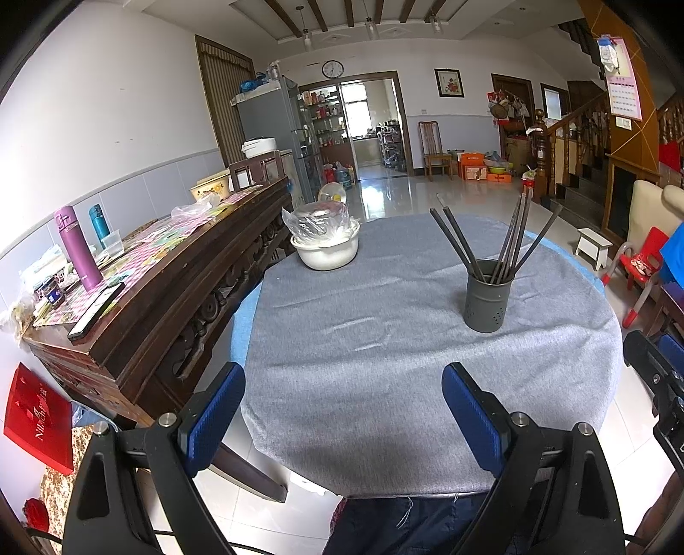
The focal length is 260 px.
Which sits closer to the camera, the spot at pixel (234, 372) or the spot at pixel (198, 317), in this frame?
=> spot at pixel (234, 372)
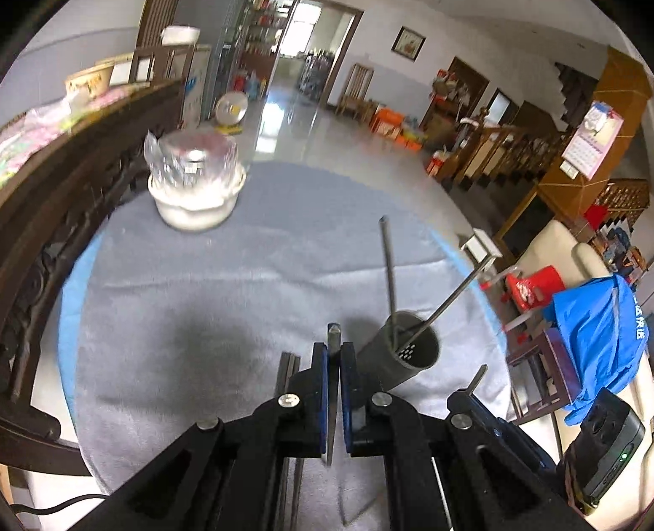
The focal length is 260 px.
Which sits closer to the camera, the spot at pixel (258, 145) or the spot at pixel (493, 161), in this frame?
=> spot at pixel (258, 145)
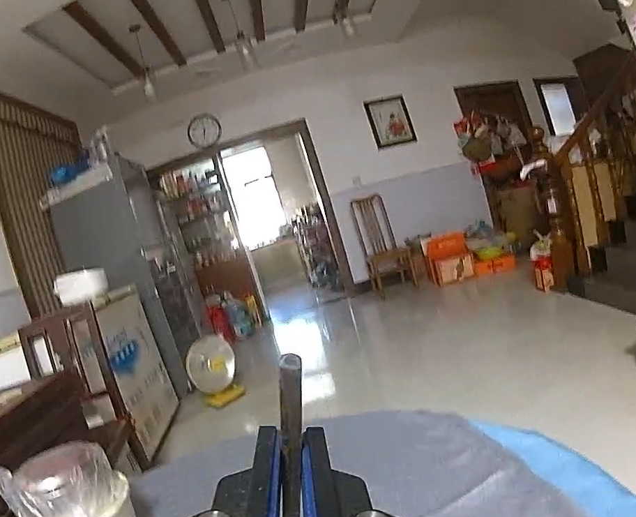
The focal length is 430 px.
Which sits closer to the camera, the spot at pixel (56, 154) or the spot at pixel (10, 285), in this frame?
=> spot at pixel (10, 285)
